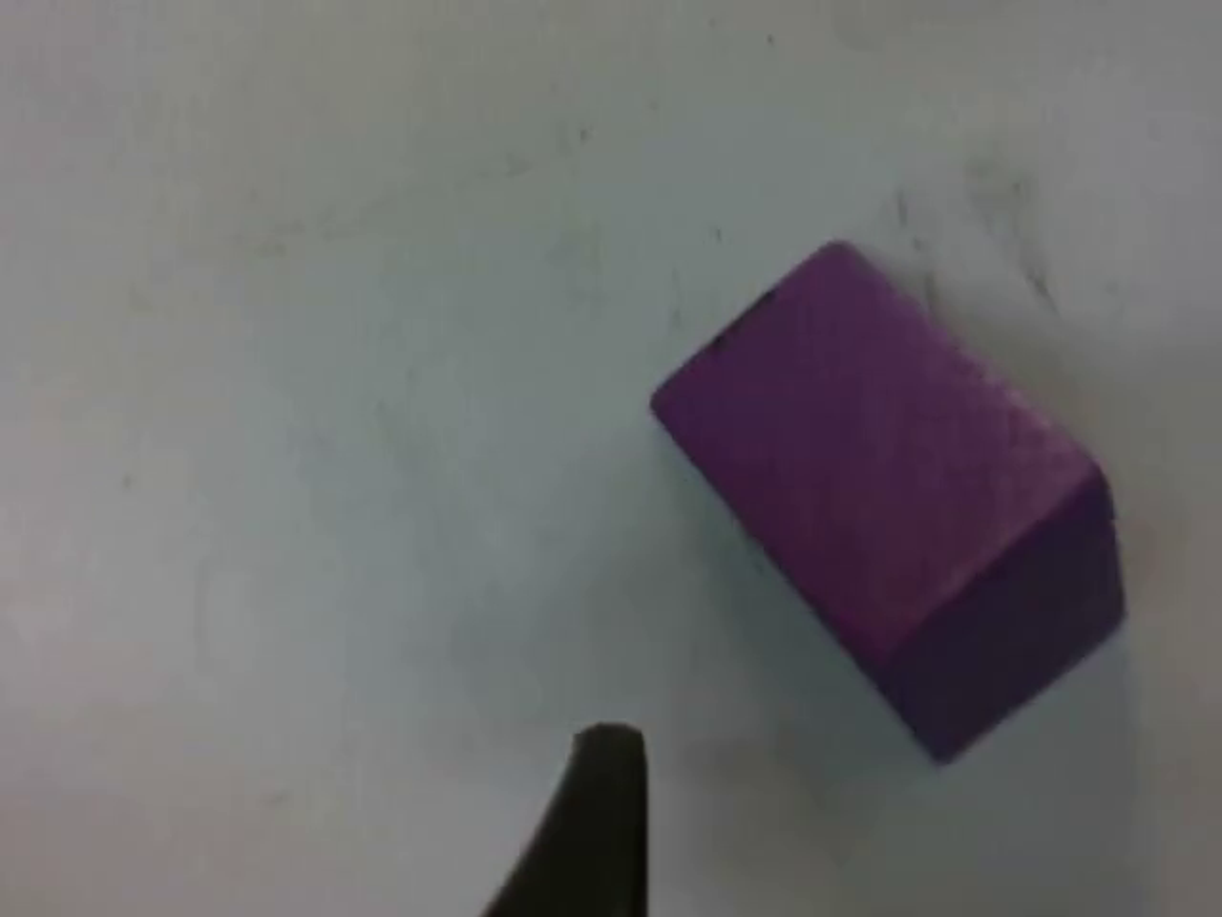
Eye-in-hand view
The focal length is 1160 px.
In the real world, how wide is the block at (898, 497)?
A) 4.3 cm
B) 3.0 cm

B)

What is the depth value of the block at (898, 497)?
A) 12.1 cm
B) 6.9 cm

A)

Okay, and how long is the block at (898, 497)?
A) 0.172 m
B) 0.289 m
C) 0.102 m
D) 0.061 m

D)

